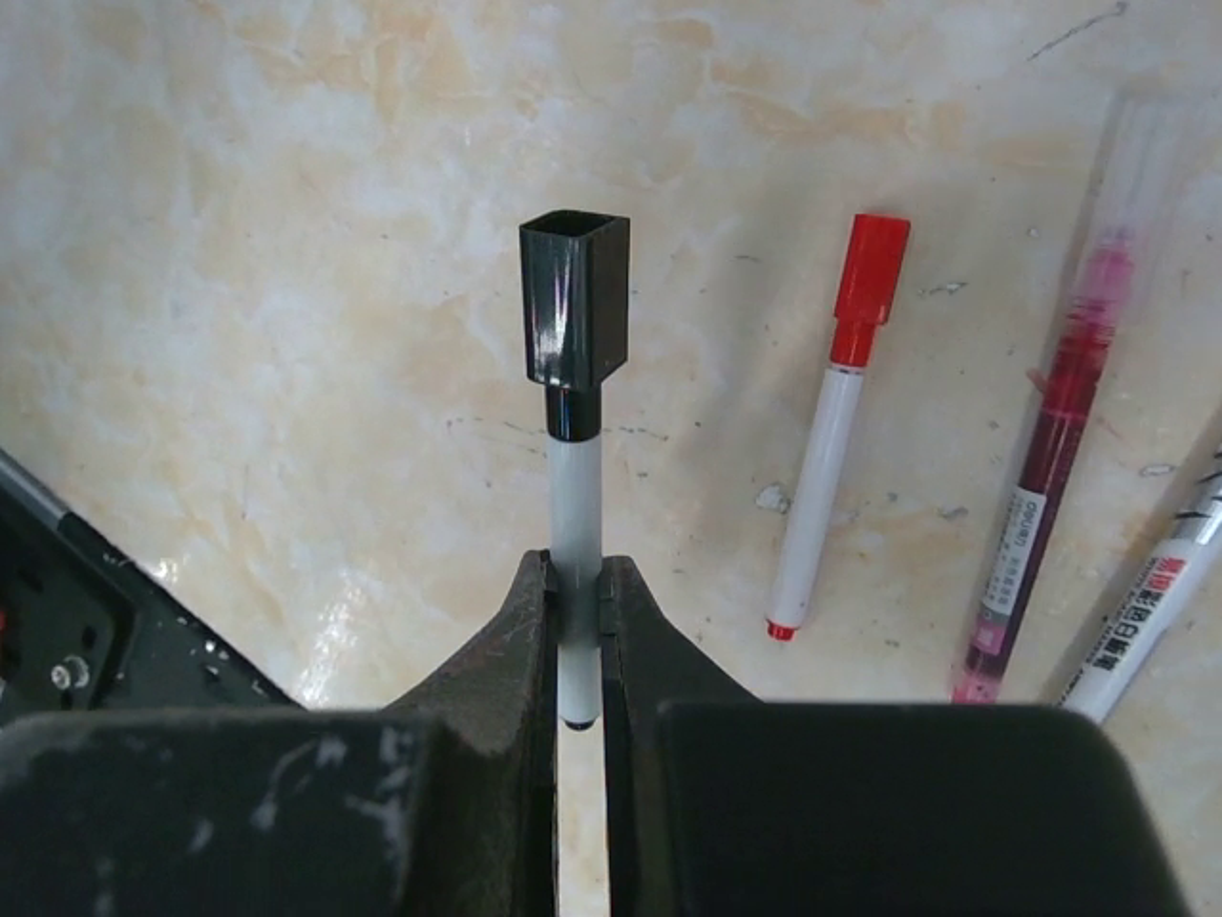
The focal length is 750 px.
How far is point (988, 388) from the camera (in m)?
0.173
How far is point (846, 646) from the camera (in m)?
0.196
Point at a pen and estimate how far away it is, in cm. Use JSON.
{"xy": [881, 237], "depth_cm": 16.2}
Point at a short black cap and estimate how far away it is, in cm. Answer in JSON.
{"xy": [575, 253], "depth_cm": 10.0}
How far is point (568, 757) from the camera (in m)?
0.234
